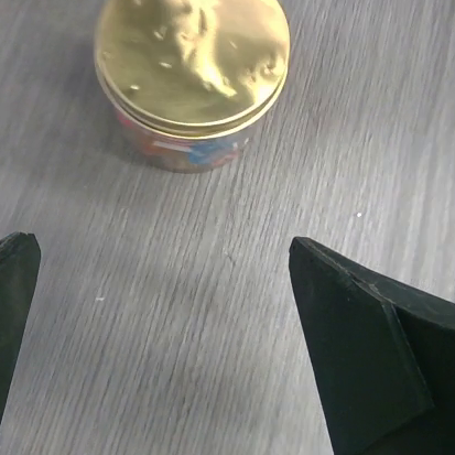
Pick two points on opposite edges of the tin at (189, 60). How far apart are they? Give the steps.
Actual span: about 8.2 cm
Opposite edges: (106, 4), (267, 112)
Span in pixels = sqrt((267 - 106)^2 + (112 - 4)^2) = 194 px
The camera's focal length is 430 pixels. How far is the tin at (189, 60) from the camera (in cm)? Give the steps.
Distance = focal length * actual span / span in pixels = 430 * 8.2 / 194 = 18.2 cm
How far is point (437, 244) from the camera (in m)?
0.226
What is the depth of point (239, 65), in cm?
17.6
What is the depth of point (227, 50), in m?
0.176
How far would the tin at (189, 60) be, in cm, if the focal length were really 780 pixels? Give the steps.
Distance = focal length * actual span / span in pixels = 780 * 8.2 / 194 = 33.0 cm
